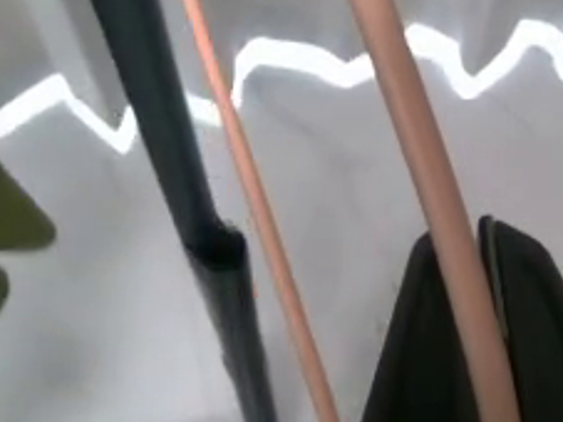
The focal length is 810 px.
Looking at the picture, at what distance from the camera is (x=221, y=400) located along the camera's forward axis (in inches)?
43.97

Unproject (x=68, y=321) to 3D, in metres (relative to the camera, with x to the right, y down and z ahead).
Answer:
(-0.292, 0.155, 1.178)

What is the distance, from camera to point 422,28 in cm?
135.1

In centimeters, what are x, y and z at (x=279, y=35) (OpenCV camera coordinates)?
(0.2, -27.0, 128.8)

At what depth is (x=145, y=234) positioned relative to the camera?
1242mm

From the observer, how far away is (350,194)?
1298 mm

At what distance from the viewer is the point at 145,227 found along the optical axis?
49.18 inches

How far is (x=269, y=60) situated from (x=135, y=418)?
0.594 metres

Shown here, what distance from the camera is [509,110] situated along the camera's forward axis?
54.09 inches

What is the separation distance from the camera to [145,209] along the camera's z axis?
1.264 metres

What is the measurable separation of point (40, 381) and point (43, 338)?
0.197 ft

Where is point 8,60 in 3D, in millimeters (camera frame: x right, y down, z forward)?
(-385, -214, 1254)

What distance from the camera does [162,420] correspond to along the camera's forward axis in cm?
110.9

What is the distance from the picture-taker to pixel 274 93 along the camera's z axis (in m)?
1.366
